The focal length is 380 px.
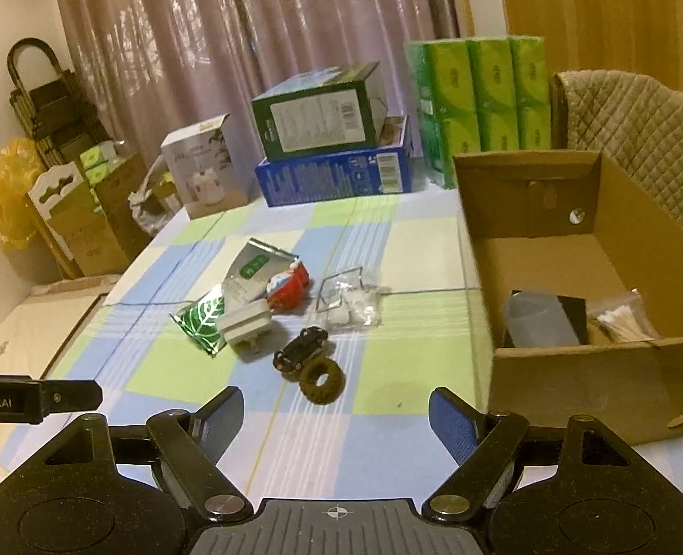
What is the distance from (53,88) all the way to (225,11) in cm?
105.4

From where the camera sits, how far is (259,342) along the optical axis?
0.448 meters

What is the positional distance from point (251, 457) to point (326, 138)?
1.715 ft

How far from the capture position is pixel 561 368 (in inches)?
7.66

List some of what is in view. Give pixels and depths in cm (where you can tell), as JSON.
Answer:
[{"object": "brown ring", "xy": [321, 380]}, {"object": "toy car", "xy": [300, 345], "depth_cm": 40.1}, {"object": "cardboard box", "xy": [609, 383], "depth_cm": 19.4}]

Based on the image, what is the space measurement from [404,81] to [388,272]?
1249 mm

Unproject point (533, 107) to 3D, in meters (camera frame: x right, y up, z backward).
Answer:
(0.351, 0.317, -0.597)

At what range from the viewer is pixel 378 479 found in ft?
0.920

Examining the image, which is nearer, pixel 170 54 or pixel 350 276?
pixel 350 276

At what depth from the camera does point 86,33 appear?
1.406m

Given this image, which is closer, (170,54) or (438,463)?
(438,463)

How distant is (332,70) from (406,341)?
2.070ft

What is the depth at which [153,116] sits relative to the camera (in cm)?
167.0

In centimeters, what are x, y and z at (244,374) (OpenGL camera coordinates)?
(-10.8, -10.7, -40.8)

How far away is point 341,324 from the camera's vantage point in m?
0.441

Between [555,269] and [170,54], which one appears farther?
[170,54]

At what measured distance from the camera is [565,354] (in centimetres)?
18.8

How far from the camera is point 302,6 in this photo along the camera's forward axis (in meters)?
1.304
